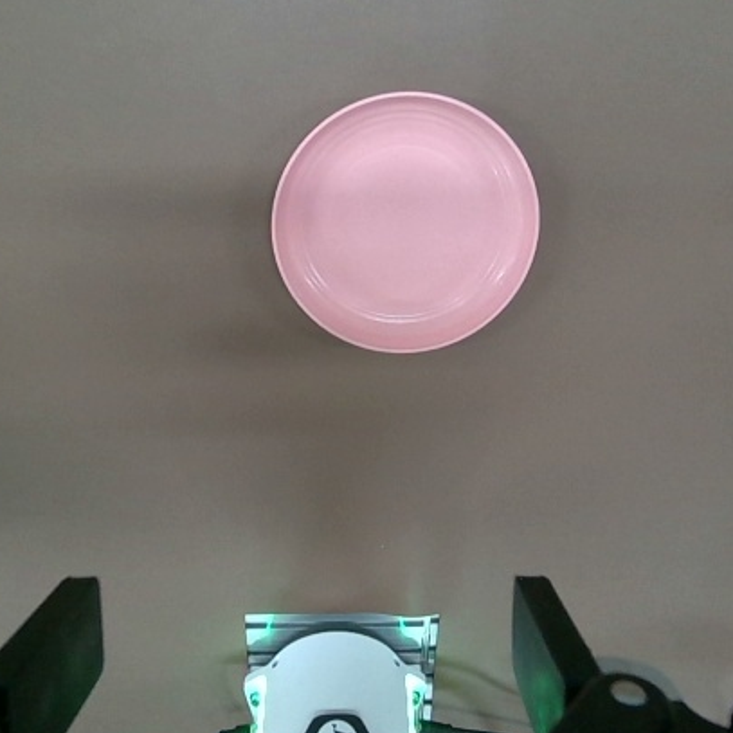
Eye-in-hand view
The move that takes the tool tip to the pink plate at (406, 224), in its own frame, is two inches right, four inches up and fifteen inches forward.
